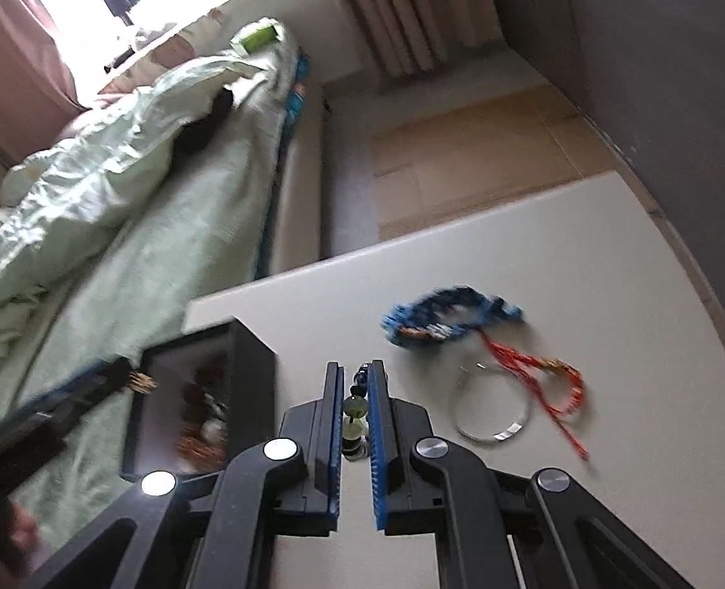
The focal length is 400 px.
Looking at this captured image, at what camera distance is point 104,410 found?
1.200 feet

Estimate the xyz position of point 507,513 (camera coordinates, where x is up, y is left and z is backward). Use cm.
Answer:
(-4.5, -3.0, -6.8)

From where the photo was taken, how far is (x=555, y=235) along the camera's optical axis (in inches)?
11.01

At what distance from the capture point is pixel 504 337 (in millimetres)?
254

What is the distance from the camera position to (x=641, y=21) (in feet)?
1.556

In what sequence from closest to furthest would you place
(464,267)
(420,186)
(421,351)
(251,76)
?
(421,351) < (464,267) < (251,76) < (420,186)

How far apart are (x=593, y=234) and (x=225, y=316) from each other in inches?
13.33

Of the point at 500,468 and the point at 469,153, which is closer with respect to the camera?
the point at 500,468

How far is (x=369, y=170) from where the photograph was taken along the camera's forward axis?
1.220m

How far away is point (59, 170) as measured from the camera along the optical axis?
943 millimetres

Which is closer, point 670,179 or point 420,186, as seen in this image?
point 670,179

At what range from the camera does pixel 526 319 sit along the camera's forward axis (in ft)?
0.835

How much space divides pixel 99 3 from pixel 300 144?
2148 mm

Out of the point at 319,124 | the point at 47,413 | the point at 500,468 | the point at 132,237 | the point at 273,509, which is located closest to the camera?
the point at 273,509

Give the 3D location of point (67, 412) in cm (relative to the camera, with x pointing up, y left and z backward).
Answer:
(-5.8, 13.9, -14.3)

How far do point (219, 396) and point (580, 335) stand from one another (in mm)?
267

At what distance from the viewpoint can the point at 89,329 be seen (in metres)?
0.482

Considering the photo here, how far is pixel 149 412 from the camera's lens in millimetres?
281

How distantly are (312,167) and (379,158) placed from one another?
0.920ft

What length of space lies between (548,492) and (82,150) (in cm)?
138.2

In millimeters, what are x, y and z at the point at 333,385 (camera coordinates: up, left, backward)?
(-25, 8, -108)

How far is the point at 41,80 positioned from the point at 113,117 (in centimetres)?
86.9
